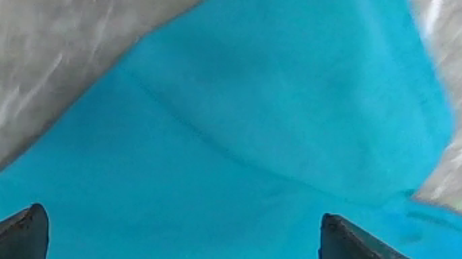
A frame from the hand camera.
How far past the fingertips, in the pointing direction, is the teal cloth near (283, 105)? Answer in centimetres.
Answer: Something like 10.0 centimetres.
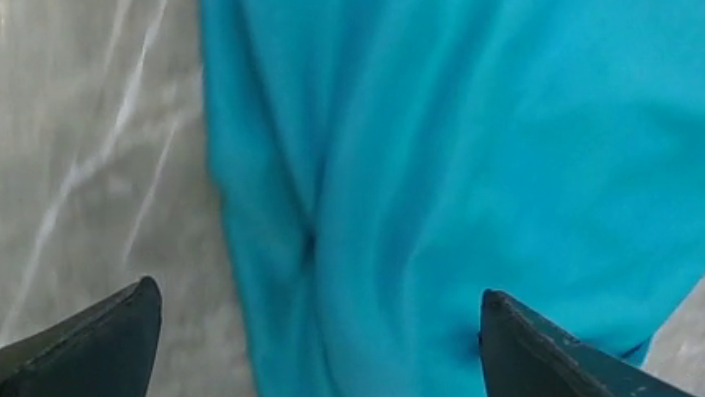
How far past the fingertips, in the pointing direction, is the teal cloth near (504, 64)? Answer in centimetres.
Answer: Something like 14.8 centimetres.
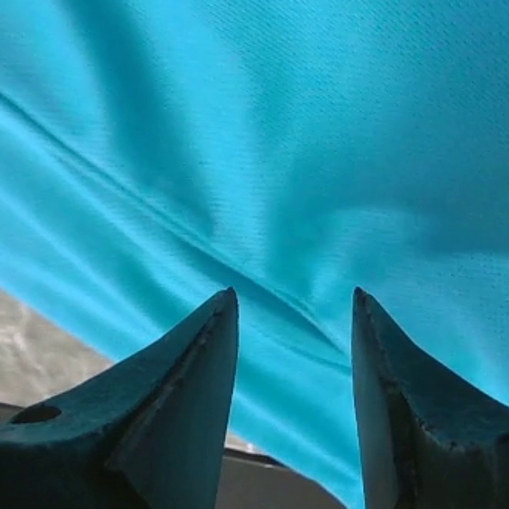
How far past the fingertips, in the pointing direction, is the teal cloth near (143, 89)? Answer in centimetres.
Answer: Something like 5.2 centimetres.
